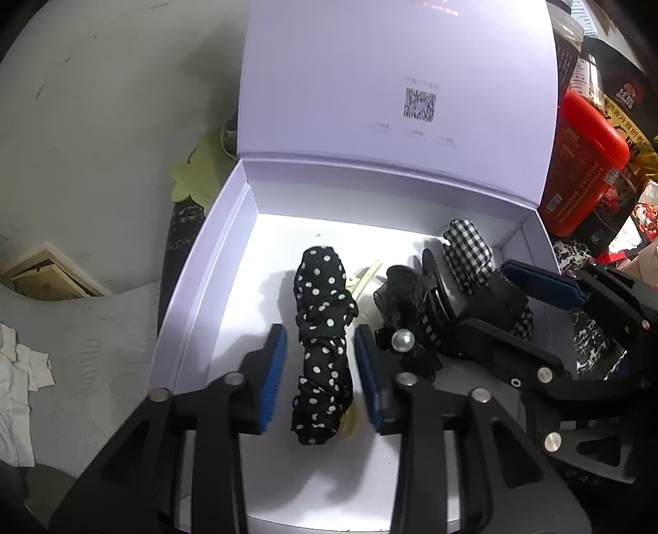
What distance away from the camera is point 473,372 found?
134mm

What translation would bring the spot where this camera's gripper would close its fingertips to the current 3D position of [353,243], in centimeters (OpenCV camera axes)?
(2.4, -4.9, 5.3)

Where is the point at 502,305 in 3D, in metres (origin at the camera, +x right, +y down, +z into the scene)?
(0.087, 0.020, 0.097)

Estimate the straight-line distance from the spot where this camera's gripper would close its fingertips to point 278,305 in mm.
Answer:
41

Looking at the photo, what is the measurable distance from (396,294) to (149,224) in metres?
0.435

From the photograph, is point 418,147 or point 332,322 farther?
point 418,147

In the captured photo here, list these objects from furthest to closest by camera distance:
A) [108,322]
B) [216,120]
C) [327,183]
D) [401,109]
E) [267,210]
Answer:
[108,322]
[216,120]
[267,210]
[327,183]
[401,109]

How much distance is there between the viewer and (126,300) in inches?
17.86

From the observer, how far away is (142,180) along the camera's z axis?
0.297m

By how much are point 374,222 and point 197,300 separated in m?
0.134

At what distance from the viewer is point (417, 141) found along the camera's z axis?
0.133m

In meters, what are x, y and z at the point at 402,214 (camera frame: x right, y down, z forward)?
(0.059, -0.035, 0.174)

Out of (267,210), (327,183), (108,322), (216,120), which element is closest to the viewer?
(327,183)

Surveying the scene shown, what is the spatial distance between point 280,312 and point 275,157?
10.0 cm

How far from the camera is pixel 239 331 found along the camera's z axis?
151 millimetres

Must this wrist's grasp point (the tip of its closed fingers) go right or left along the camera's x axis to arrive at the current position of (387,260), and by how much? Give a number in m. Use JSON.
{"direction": "right", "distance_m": 0.048}

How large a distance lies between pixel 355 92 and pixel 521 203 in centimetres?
14.0

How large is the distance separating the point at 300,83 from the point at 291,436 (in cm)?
20.7

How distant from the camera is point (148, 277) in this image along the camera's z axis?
50.5 cm

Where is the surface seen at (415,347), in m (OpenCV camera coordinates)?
(0.048, 0.043, 0.116)

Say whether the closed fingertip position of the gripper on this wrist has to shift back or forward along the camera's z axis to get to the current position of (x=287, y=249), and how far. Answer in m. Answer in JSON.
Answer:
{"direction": "forward", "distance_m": 0.051}

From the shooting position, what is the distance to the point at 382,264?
0.176 meters

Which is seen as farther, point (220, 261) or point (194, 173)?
point (194, 173)

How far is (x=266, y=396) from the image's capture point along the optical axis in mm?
74

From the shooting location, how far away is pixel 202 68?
0.197 m

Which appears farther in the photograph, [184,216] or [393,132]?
[184,216]

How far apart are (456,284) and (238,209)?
0.161 m
